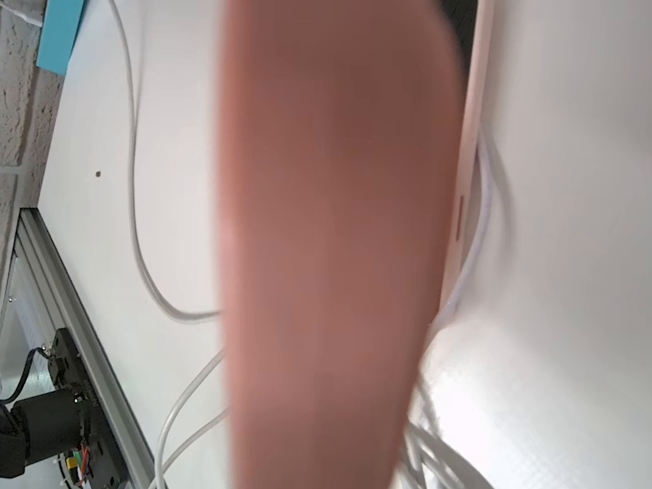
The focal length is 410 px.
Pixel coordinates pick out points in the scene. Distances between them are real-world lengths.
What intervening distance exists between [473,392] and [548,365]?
0.114 feet

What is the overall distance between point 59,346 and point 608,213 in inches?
21.63

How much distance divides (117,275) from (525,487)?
0.380 m

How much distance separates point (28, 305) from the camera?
0.566 meters

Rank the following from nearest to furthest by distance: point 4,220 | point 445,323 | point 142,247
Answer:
point 445,323 < point 142,247 < point 4,220

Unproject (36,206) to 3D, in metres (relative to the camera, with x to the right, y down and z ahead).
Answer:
(-0.445, -0.054, 0.597)

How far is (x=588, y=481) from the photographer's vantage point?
173mm

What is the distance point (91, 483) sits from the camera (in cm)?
42.8

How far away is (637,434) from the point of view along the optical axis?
0.163m

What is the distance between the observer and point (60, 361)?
18.54 inches

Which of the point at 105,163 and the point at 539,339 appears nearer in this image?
the point at 539,339

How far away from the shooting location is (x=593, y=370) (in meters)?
0.171

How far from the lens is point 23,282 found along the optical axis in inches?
22.79

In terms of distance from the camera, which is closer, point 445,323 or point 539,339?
point 539,339

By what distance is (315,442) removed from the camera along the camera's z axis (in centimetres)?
6.4

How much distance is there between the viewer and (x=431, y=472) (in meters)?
0.211

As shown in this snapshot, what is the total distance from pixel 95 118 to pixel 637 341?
48.3cm

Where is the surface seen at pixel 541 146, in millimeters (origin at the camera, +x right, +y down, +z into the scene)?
(89, -38, 180)

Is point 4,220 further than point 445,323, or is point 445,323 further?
point 4,220

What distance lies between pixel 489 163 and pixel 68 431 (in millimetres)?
475

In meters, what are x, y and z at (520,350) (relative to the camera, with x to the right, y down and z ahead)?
(0.084, 0.043, 0.186)

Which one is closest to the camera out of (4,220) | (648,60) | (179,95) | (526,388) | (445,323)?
(648,60)

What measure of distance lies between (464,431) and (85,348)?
1.400 feet
